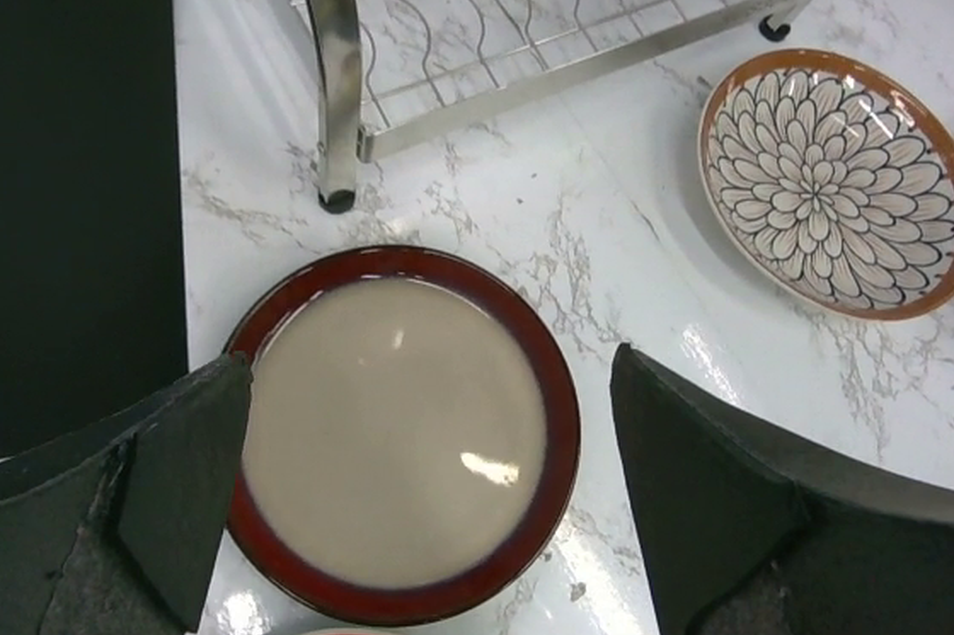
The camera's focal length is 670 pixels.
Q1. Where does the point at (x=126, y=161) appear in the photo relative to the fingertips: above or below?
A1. Above

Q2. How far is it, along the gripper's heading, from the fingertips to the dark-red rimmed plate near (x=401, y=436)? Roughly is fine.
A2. 4 inches

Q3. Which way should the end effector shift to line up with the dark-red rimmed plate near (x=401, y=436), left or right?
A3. Left

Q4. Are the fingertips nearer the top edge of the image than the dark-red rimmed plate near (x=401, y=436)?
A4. Yes

